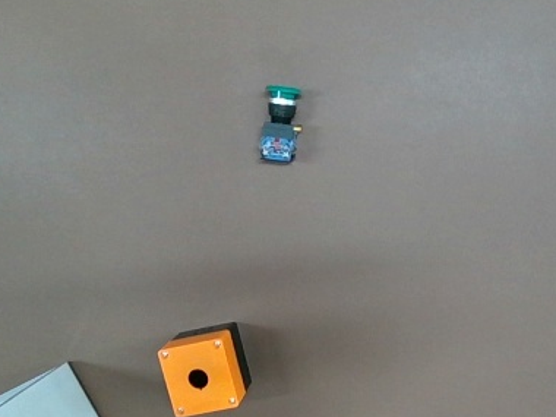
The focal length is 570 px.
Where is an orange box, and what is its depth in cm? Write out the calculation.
Pixel: (202, 360)
Edges: (164, 378), (244, 362)
Apparent span = sqrt((244 - 164)^2 + (378 - 362)^2) = 82 px
Real span ≈ 8.7 cm
Distance = focal length * real span / apparent span = 570 * 8.7 / 82 = 60.5 cm
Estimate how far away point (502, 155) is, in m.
0.612
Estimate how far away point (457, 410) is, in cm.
65.8
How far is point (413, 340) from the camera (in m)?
0.648
